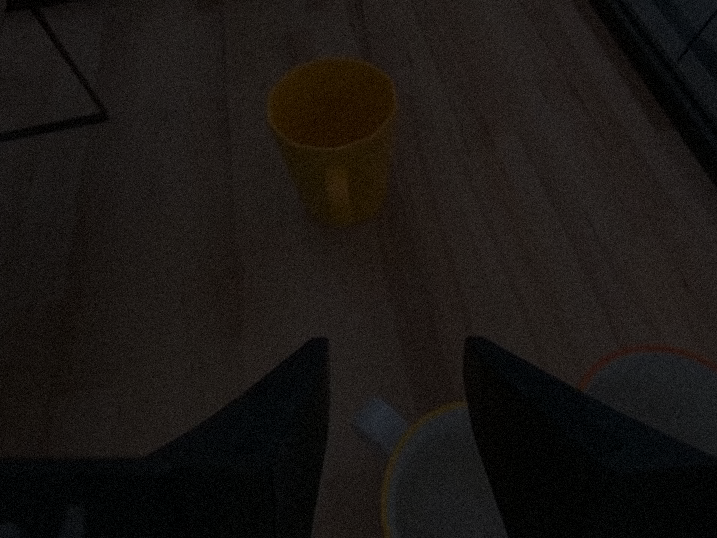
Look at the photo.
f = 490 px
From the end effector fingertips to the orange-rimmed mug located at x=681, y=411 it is twenty centimetres.
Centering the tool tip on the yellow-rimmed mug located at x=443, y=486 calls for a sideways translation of four centimetres right.
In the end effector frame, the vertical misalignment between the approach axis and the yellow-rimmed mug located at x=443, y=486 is seventeen centimetres down.
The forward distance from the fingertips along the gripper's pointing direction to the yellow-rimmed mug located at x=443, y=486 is thirteen centimetres.
